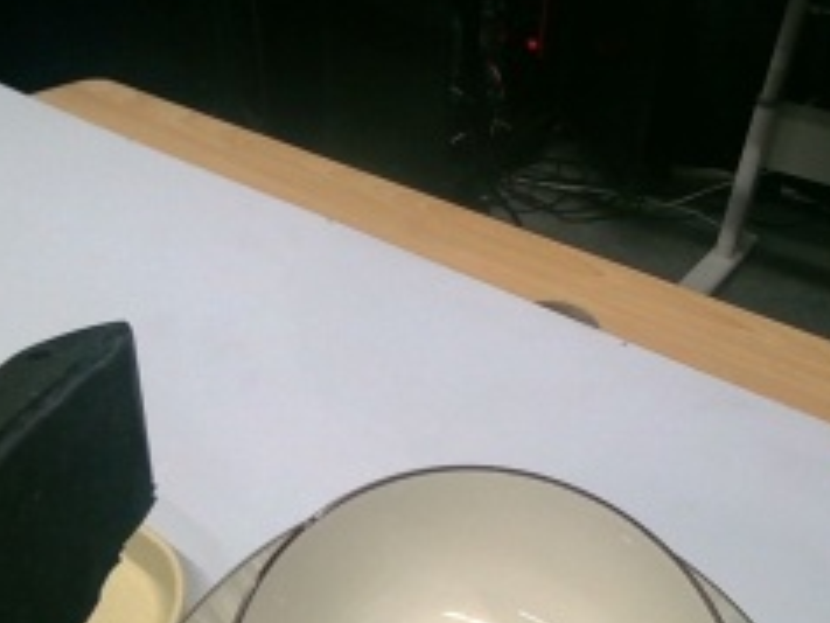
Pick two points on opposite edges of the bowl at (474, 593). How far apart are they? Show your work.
Physical size ≈ 10.6 cm
Edges: (253, 589), (702, 589)
Size in the image = 702 - 253 = 449 px
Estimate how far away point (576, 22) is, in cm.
180.4
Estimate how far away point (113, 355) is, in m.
0.079
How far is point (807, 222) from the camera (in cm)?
187.4
